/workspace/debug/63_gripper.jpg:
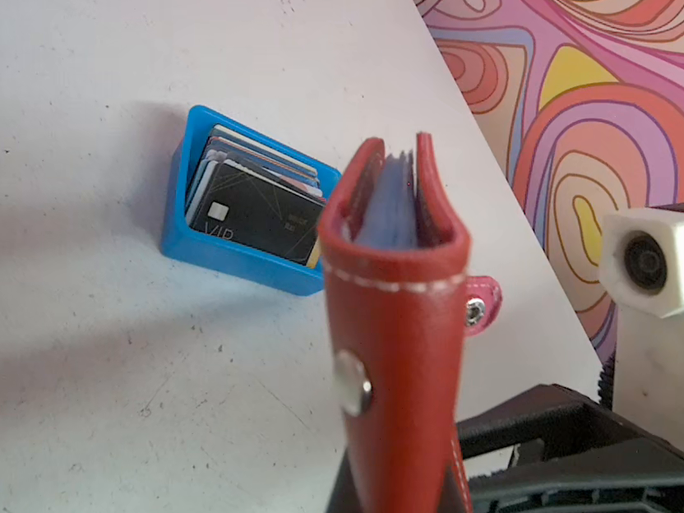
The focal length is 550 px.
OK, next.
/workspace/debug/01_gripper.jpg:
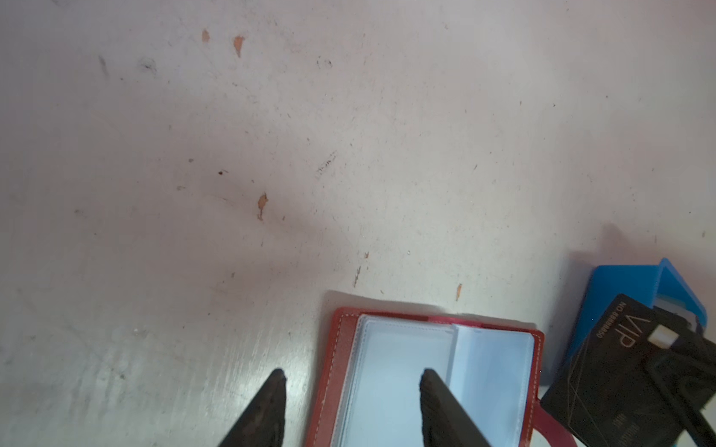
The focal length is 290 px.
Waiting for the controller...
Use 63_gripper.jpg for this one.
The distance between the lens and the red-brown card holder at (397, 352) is 64 millimeters.
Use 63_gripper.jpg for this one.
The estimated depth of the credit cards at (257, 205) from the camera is 360 millimeters.
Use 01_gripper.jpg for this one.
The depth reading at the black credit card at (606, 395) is 173 millimeters.
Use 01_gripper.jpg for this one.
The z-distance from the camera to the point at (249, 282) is 123 millimeters.
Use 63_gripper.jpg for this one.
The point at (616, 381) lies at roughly 222 millimeters from the camera.
